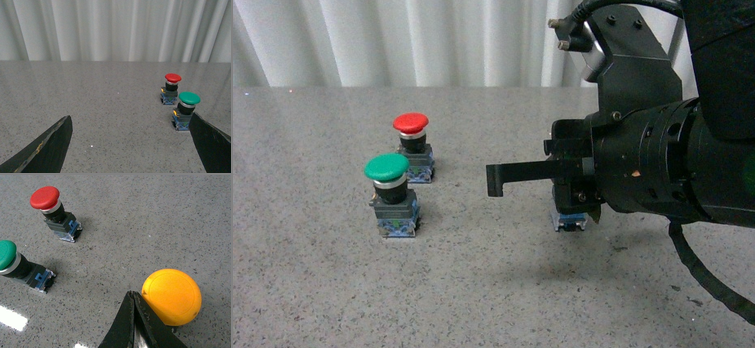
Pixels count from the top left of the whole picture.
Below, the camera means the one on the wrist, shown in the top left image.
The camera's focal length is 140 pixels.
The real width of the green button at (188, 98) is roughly 0.04 meters.
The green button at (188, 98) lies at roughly 0.27 meters from the camera.
